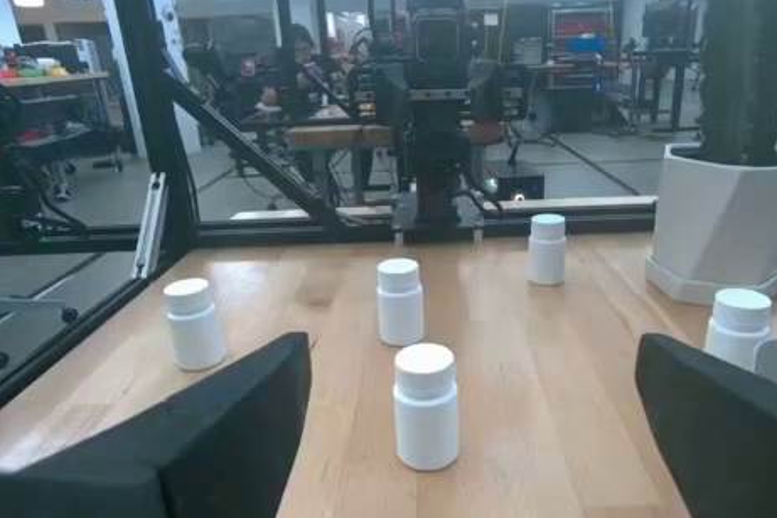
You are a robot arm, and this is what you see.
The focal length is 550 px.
### Give your best guess for how wide the white cap near column 423, row 358 is.
Side to side, the width of the white cap near column 423, row 358 is about 1.3 inches.

### Estimate the camera's range to the white cap near column 423, row 358.
The depth at the white cap near column 423, row 358 is 13.2 inches.

